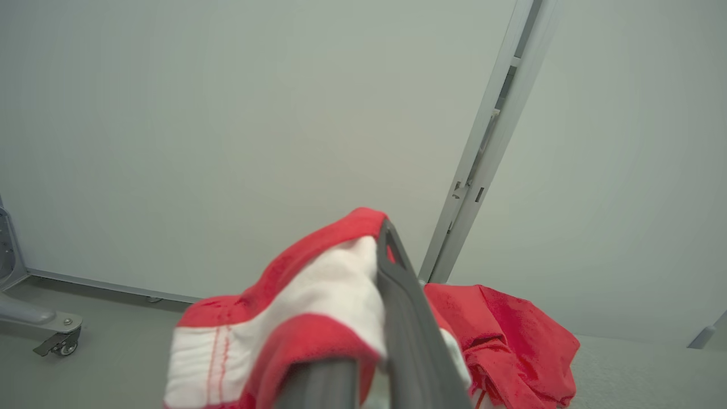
The vector from the fabric seen at (295, 324) to the surface at (126, 258) has a length of 0.778 meters.
The range from the camera to the fabric seen at (295, 324) is 0.066 meters.
When the surface at (353, 87) and the surface at (533, 365) are compared by camera distance, the farther is the surface at (353, 87).
The distance between the lens and the surface at (107, 179) is 0.554 meters.
Between the surface at (337, 111) and the surface at (107, 179), the distance is 0.495 meters.
The surface at (126, 258) sits 0.626 meters from the camera.
